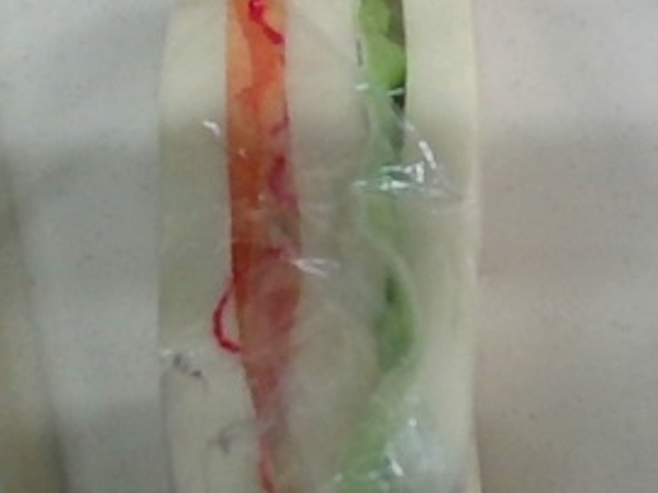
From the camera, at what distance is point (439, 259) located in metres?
0.13

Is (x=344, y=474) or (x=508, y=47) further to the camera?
(x=508, y=47)

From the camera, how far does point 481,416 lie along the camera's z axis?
0.20m

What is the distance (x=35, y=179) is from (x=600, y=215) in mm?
117

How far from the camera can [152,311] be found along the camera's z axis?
0.21m

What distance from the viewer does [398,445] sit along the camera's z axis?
120mm

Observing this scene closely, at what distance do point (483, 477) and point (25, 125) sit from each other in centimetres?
12.0

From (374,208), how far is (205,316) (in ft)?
0.09

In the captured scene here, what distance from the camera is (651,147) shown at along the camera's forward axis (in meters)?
0.17

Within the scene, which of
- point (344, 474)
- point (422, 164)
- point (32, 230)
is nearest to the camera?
point (344, 474)

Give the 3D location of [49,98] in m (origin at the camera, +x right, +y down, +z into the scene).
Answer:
(-0.057, -0.031, 0.198)

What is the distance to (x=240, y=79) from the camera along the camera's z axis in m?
0.15

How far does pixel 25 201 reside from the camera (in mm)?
205

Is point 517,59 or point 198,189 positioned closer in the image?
point 198,189

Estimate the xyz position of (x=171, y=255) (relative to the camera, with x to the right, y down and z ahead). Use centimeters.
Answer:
(-2.2, 0.1, 13.8)

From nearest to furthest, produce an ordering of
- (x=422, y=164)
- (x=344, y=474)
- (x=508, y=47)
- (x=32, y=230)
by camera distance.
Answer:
(x=344, y=474)
(x=422, y=164)
(x=508, y=47)
(x=32, y=230)

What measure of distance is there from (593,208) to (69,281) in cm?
11.1

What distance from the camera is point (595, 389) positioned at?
19.1 cm

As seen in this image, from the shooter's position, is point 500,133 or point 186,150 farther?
point 500,133

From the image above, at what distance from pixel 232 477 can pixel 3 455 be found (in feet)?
0.39

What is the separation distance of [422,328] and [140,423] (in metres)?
0.11

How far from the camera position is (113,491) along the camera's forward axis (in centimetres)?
22.1

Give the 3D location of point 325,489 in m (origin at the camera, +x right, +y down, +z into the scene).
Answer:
(0.000, 0.029, 0.119)
